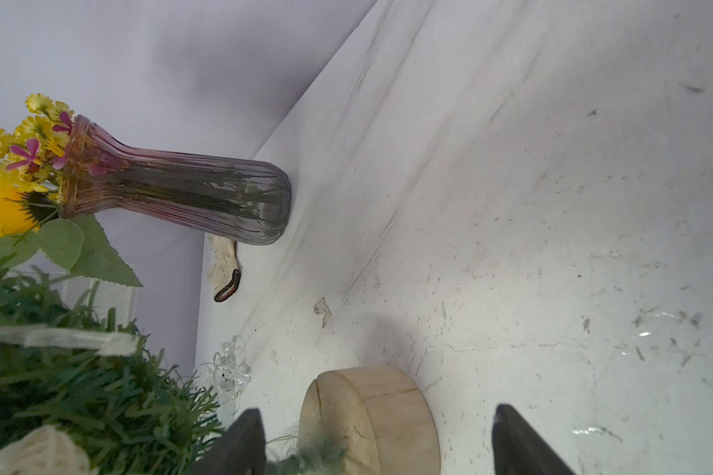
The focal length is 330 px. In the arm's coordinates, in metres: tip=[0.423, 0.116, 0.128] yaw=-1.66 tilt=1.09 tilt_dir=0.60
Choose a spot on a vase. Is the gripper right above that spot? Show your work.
Vase: pixel (226, 198)
Going straight down, the gripper lands at: (552, 391)
Gap right in the image ≈ -0.303 m
Gap up in the image ≈ 0.168 m
Image right, in the arm's axes = (cos(yaw), sin(yaw)) = (cos(-1.66), sin(-1.66)) = (-0.089, -0.996)
Image up, in the arm's axes = (-sin(yaw), cos(yaw)) = (0.996, -0.089)
Move = gap right × image right + gap up × image up = -0.303 × (-0.089, -0.996) + 0.168 × (0.996, -0.089) = (0.194, 0.287) m
Target = tip + move = (0.423, 0.116) + (0.194, 0.287) = (0.617, 0.403) m
Distance to move = √(0.194² + 0.287²) = 0.346 m
Lined up (within 0.02 m)? 0.346 ≥ 0.02, so no
